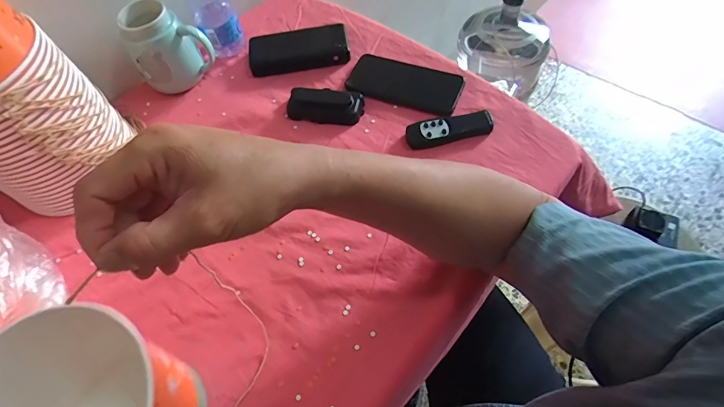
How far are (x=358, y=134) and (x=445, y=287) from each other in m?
0.246

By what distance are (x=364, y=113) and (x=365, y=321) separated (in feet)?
0.976

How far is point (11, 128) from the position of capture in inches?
16.25

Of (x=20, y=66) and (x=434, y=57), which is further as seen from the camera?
(x=434, y=57)

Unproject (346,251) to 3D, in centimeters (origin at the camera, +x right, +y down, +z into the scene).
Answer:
(-1.8, 5.7, 47.4)

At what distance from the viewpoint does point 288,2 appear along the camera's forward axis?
28.50 inches

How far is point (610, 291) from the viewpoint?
28.2 centimetres

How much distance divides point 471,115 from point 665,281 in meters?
0.328

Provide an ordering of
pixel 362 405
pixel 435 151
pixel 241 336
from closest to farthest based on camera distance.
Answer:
pixel 362 405, pixel 241 336, pixel 435 151

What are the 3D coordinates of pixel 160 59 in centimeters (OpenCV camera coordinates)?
(-28.6, -20.5, 57.5)

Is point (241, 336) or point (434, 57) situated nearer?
point (241, 336)

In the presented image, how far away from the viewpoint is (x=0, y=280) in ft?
1.167

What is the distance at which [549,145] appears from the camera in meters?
0.535

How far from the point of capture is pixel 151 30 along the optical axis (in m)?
0.554

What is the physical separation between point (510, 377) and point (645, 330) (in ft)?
1.572

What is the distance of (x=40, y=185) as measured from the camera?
0.484 m

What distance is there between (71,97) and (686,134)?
78.72 inches

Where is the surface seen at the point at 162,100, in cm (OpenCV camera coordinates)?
(-31.4, -16.3, 63.6)

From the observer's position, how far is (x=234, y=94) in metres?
0.611

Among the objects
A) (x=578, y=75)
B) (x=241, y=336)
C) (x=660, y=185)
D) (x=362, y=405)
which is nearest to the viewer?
(x=362, y=405)

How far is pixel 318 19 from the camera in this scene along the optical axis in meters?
0.692

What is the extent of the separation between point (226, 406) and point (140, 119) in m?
0.439

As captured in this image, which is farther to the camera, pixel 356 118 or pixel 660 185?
pixel 660 185
